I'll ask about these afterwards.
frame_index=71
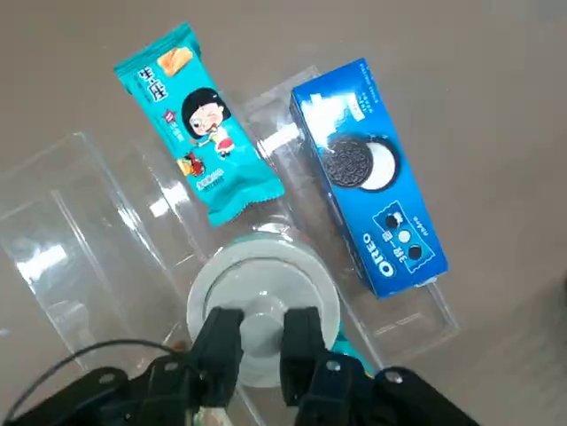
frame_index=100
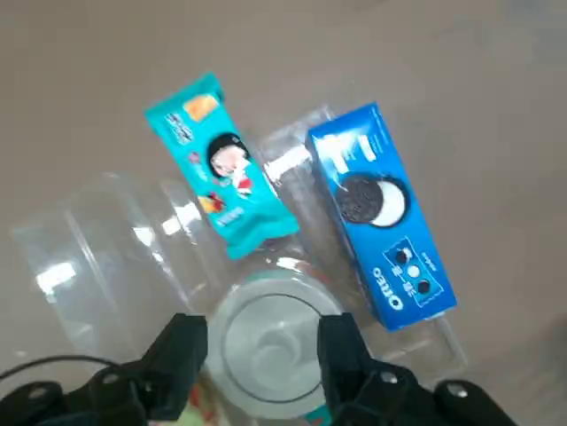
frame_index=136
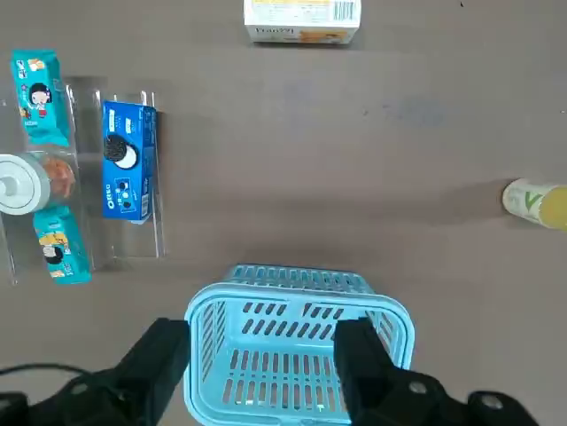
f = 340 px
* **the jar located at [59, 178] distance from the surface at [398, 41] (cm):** 54.9
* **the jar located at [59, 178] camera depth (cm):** 47.2
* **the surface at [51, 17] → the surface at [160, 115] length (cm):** 22.0
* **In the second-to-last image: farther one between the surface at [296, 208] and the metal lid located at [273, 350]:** surface at [296, 208]
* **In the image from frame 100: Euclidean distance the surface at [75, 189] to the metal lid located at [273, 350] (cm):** 29.1
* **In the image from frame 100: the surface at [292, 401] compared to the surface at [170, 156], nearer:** surface at [292, 401]
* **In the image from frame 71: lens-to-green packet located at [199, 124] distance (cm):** 21.3
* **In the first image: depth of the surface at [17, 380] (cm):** 35.1
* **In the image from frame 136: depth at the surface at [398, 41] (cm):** 54.5
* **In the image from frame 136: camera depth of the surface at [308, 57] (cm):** 55.3
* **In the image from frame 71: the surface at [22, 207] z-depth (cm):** 33.7
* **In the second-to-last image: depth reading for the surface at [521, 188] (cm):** 35.3
